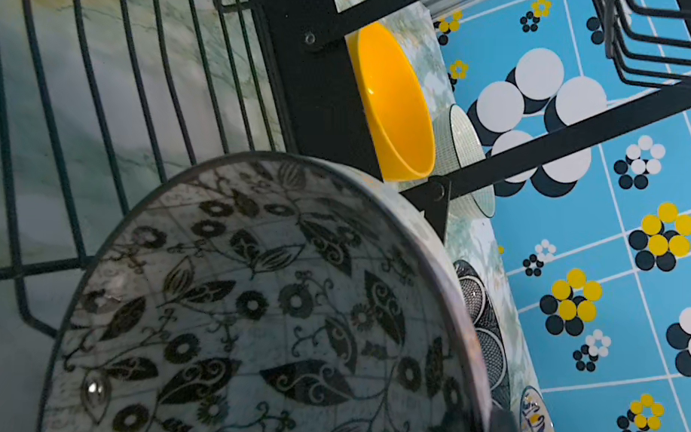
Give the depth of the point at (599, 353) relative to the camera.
It's roughly 696mm from the lens.
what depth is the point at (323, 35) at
Depth: 275mm.
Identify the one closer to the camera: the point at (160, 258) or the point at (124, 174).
It's the point at (160, 258).
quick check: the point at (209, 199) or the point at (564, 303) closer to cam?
The point at (209, 199) is closest.
